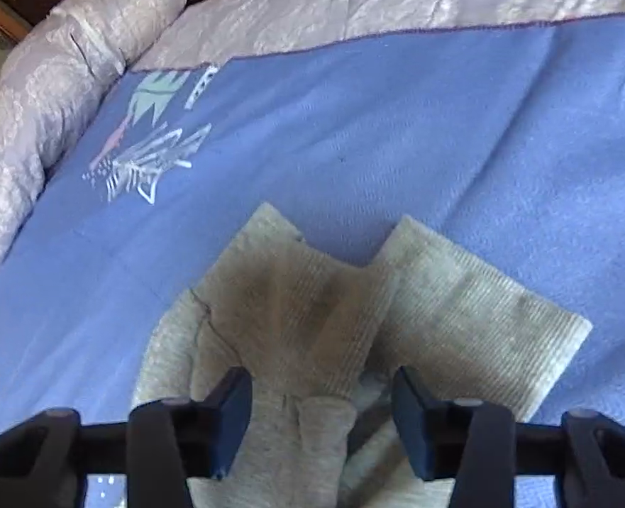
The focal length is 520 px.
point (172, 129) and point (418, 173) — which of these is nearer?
point (418, 173)

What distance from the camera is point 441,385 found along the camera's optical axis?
0.496 ft

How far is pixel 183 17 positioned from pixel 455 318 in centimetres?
72.3

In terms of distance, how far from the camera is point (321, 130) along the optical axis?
12.41 inches

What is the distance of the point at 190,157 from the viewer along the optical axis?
1.336 ft

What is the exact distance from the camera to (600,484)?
0.06 m

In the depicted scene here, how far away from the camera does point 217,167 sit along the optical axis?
14.80 inches

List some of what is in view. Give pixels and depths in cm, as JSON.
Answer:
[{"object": "blue blanket", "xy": [437, 118], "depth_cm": 25.3}]

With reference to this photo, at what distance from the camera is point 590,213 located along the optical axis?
0.558ft

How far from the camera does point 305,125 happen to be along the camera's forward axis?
1.082ft

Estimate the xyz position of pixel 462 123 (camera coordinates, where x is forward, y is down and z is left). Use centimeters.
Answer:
(24.0, -6.2, -7.1)

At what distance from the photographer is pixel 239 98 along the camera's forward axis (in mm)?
413

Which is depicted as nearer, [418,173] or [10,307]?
[418,173]

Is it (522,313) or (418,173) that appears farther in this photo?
(418,173)

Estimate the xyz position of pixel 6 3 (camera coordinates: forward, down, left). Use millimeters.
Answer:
(1678, -989, 1216)

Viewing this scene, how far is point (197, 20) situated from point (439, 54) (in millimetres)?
484

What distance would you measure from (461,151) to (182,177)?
24.1 centimetres

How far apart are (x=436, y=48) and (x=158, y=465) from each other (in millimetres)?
277
